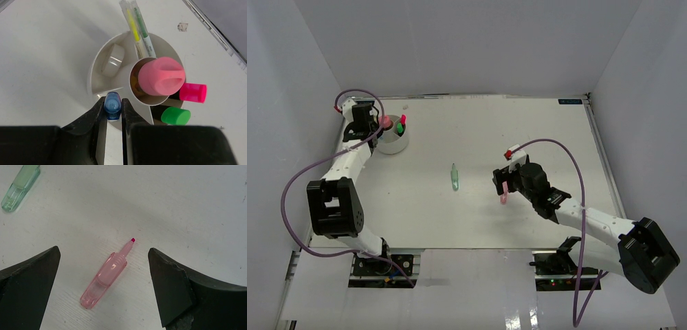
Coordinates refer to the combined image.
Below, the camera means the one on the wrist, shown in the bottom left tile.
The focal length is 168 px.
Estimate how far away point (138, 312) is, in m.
0.228
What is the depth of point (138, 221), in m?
0.258
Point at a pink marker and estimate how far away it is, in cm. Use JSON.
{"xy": [106, 275], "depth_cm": 22.6}
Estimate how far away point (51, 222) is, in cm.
25.5
